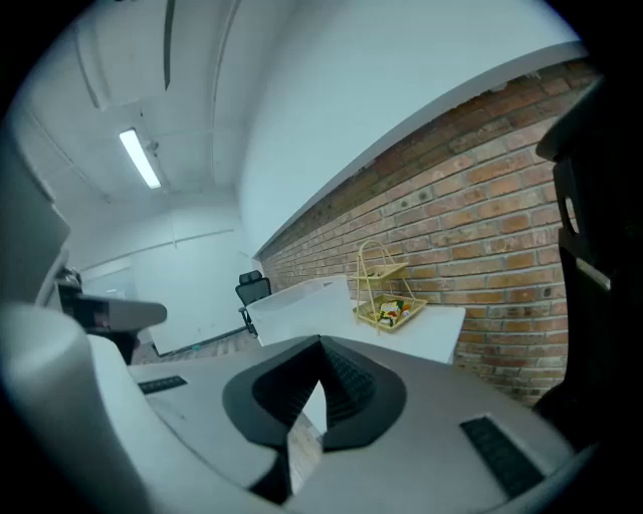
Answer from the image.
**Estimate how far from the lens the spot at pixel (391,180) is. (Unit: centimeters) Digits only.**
56.6

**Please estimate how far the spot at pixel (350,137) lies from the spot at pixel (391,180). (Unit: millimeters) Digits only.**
247

